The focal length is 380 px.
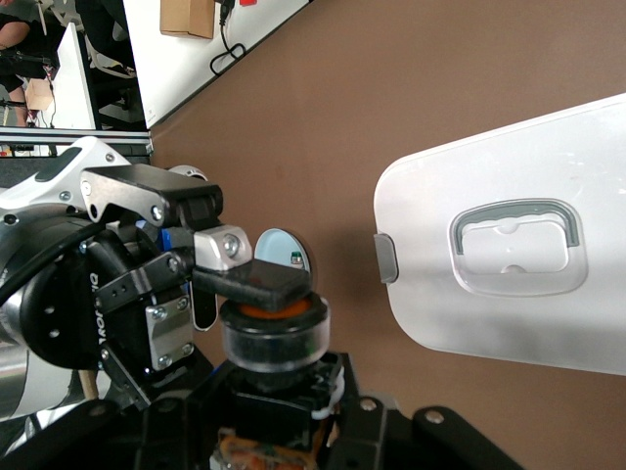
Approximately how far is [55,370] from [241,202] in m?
0.72

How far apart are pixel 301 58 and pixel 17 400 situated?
697 millimetres

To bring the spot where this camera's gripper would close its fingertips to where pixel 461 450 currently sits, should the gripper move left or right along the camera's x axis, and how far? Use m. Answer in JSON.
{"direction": "right", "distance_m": 0.048}

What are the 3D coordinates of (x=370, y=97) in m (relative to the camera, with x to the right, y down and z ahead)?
(0.094, -0.240, 0.650)

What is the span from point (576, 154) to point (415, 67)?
0.33 meters

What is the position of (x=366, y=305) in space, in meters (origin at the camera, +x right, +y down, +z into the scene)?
(0.097, 0.132, 0.727)

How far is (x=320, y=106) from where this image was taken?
731 mm

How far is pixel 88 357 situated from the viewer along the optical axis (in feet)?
0.55

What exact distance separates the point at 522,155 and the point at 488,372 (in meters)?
0.36

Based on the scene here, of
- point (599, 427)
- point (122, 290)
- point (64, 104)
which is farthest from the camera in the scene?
point (64, 104)

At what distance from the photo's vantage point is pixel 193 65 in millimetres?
1027

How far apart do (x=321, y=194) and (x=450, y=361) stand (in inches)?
15.22

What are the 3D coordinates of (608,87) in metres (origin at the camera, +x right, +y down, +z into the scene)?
(0.333, -0.169, 0.425)

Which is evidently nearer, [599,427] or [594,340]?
[594,340]

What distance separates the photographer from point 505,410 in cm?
56.6

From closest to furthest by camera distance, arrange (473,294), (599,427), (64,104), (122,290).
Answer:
1. (122,290)
2. (473,294)
3. (599,427)
4. (64,104)

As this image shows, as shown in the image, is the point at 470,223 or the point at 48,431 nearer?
the point at 48,431

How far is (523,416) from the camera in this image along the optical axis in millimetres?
547

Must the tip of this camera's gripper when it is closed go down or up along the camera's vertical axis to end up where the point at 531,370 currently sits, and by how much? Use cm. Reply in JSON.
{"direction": "down", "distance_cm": 12.8}

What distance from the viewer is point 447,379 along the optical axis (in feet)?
2.06

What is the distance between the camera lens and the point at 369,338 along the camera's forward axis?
734 mm

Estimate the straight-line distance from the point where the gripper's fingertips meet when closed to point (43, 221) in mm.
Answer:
137

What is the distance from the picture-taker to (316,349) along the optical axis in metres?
0.11

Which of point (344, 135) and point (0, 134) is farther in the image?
point (0, 134)

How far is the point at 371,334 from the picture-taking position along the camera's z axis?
28.66 inches

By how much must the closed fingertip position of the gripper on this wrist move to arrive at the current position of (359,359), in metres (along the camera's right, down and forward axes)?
(0.099, 0.188, 0.598)

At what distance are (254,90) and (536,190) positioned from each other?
68.1 centimetres
